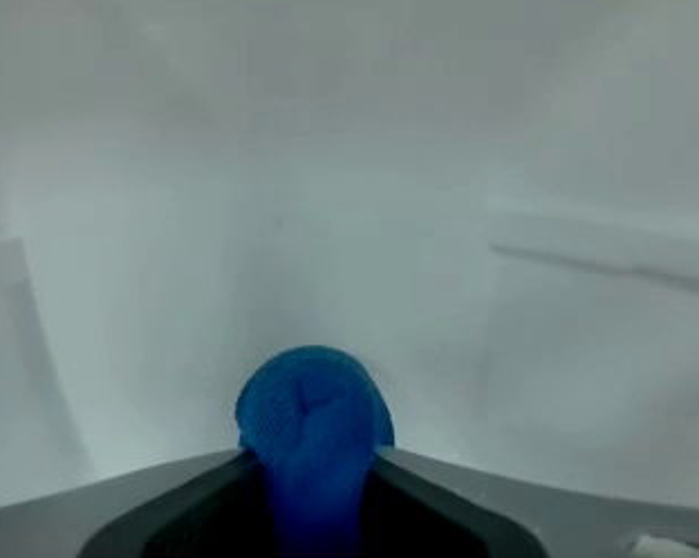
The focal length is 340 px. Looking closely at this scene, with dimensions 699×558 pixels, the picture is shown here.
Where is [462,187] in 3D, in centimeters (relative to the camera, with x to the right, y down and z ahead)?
(4.8, -3.9, 13.9)

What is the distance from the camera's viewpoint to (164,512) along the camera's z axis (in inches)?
2.26

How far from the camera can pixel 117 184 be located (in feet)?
0.334

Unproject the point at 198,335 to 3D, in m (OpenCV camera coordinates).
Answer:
(-0.059, 0.022, 0.123)

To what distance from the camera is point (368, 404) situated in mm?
99

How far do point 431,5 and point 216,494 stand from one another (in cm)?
18.8

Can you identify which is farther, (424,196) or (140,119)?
(424,196)

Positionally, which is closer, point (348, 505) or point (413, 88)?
point (348, 505)

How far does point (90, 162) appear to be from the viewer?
97 millimetres

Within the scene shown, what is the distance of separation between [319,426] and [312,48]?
0.134 metres

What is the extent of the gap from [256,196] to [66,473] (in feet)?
0.496

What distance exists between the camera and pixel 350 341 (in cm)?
14.2

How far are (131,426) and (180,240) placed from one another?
82mm

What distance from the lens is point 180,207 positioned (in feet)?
0.367

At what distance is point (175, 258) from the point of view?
0.115 metres

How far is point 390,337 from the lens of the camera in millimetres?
146

